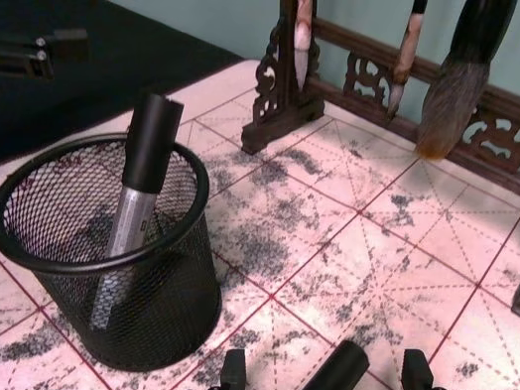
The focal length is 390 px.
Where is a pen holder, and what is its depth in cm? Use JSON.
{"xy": [62, 282], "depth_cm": 15.8}
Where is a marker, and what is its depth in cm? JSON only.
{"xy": [323, 388], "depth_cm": 20.2}
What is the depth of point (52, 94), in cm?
39.9
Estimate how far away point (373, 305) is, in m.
0.255
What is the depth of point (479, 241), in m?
0.299
